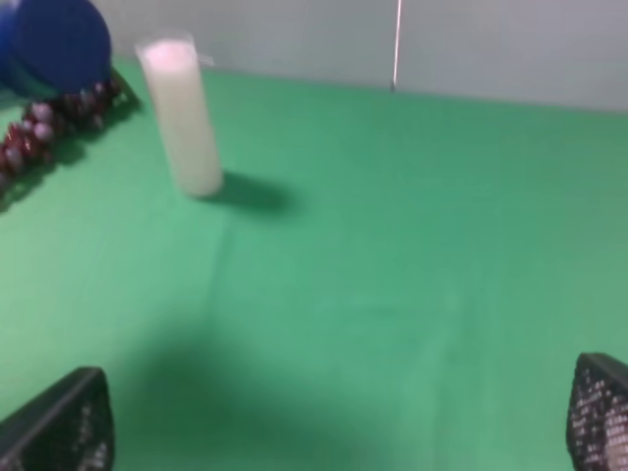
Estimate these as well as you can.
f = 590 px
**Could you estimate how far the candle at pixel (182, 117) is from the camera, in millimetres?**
547 millimetres

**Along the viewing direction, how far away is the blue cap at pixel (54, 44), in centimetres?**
28 centimetres

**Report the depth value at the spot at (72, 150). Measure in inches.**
27 inches

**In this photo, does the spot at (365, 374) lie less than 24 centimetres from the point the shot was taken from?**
nope

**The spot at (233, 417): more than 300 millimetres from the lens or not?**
yep

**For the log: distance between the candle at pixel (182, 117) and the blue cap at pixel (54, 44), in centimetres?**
27 centimetres

